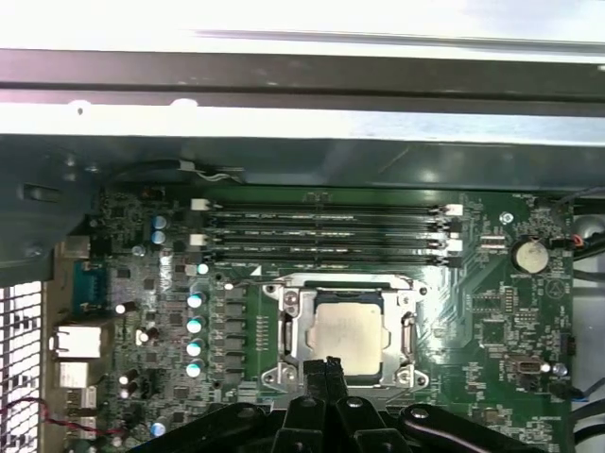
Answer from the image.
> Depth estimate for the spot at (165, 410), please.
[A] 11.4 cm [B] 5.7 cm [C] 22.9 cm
[C] 22.9 cm
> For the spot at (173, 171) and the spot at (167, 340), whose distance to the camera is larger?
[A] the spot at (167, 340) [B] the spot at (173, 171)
[A] the spot at (167, 340)
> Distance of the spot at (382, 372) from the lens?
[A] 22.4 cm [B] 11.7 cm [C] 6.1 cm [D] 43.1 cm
[A] 22.4 cm
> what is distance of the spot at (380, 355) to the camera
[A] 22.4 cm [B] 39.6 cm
[A] 22.4 cm
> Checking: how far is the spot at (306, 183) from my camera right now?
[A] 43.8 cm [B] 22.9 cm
[B] 22.9 cm
